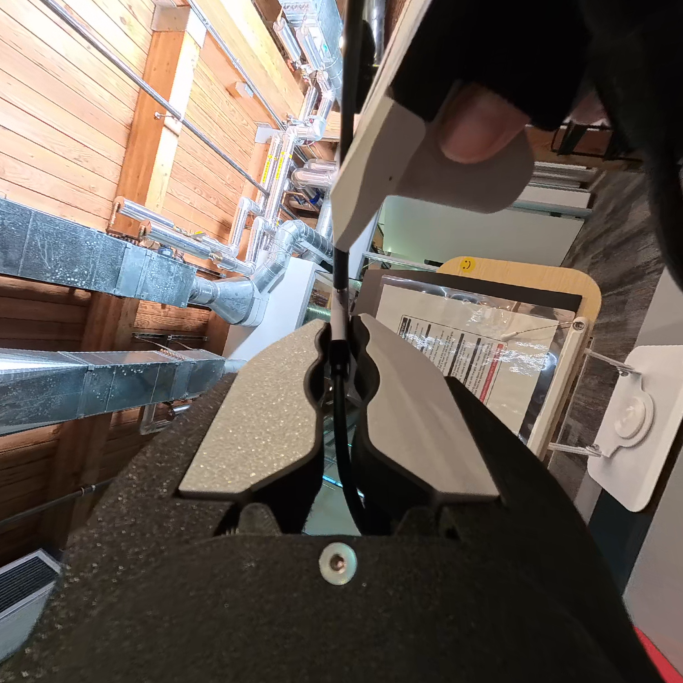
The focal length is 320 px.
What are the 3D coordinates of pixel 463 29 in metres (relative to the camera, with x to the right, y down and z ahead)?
(0.028, -0.073, 0.074)

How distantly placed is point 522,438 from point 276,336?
114.61 inches

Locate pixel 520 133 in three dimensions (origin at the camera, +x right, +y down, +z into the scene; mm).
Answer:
(57, -66, 100)

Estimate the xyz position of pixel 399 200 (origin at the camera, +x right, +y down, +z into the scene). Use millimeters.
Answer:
(792, -1938, 4311)

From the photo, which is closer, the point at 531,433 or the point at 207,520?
the point at 207,520

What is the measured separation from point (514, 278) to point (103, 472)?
352.2 centimetres

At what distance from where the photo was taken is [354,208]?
0.366 ft

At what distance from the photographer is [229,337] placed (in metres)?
3.37

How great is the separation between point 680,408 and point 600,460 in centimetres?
16.6

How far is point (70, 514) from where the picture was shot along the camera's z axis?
2.32m

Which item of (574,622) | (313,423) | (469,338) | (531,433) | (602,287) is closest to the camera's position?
(574,622)

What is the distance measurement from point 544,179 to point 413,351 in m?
5.21

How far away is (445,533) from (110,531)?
0.06 metres

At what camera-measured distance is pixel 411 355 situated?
104mm

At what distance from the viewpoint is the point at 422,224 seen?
4.41 metres

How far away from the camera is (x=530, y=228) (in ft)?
12.67

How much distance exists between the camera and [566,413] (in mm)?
2484

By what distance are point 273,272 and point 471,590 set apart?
3.11 m

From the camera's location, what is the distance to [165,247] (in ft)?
6.89

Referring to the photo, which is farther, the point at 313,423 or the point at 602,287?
the point at 602,287

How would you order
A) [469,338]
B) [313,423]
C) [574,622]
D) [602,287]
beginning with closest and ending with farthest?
1. [574,622]
2. [313,423]
3. [469,338]
4. [602,287]

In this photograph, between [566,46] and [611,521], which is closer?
[566,46]

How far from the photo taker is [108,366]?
182.9cm
